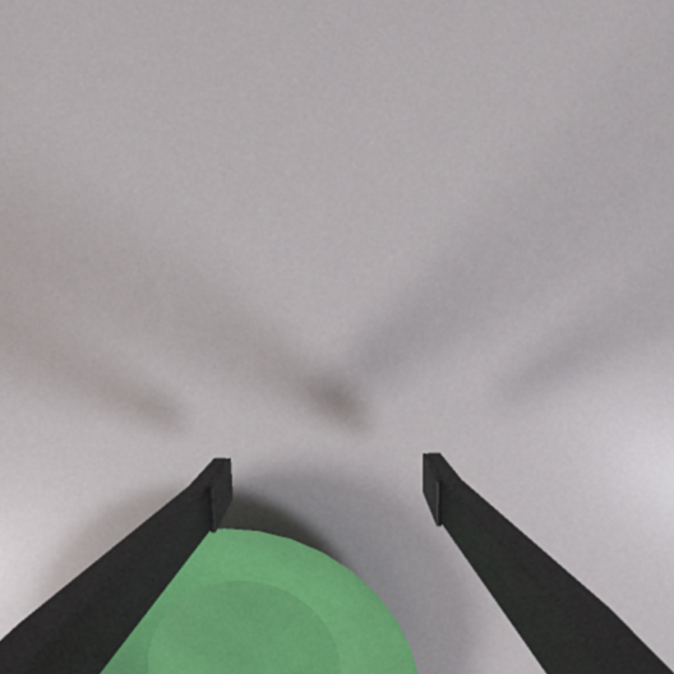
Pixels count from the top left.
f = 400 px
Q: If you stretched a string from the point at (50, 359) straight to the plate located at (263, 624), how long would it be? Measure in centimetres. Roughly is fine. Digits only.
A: 17
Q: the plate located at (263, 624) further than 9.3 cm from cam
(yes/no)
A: Yes.
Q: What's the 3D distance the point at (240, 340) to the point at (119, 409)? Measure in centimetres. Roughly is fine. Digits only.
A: 7
